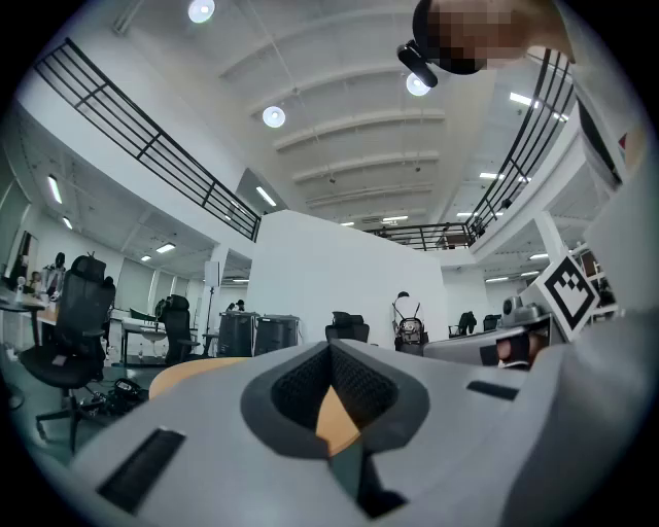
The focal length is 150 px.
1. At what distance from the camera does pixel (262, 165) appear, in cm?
Depth: 436 cm.
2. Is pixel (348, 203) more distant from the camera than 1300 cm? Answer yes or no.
no
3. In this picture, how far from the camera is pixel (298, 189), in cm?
Looks like 677 cm.
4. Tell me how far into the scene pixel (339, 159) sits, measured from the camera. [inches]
Somewhere near 219 in.
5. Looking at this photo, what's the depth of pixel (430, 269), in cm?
Around 265 cm.
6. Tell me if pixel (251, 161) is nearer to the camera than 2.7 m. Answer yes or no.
no
